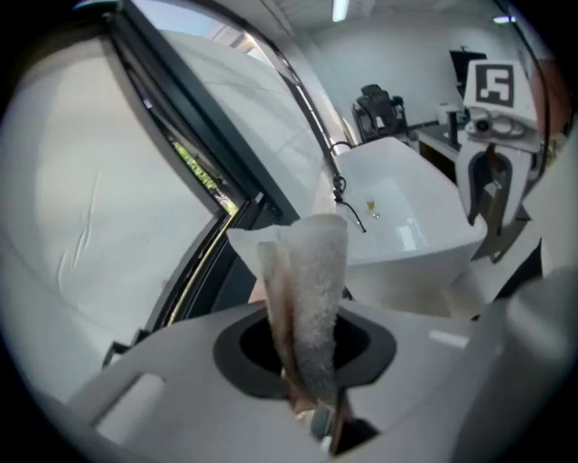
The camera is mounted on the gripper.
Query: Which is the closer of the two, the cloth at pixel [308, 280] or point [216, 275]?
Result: cloth at pixel [308, 280]
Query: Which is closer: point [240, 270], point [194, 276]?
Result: point [194, 276]
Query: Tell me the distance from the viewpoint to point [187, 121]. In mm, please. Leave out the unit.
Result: 181
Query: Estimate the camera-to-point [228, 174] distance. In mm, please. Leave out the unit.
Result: 265
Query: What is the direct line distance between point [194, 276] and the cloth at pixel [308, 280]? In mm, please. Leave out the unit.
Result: 222
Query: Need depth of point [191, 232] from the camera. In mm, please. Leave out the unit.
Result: 289
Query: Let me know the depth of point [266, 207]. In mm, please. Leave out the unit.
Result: 349
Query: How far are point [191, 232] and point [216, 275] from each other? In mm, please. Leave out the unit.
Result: 157
